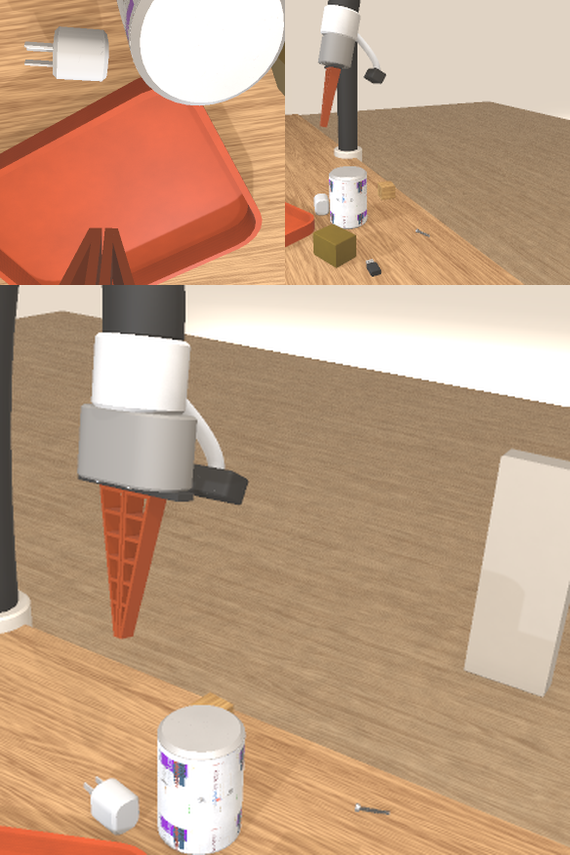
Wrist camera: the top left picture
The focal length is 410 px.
Which way is the can near (198,15) from the gripper, left or right?
Right
In the wrist-mounted camera's frame, is an up or a down shift needed to point at the can near (198,15)?
Up
Give the depth of the plug near (75,54) relative to the camera.
25.9 cm
Check whether the tray near (105,185) sits less than 49 cm away from the jaw tips.
Yes
Which way should you move, and how far in each direction, so you point directly at the plug near (75,54)?
Left: 2.6 cm / up: 3.3 cm
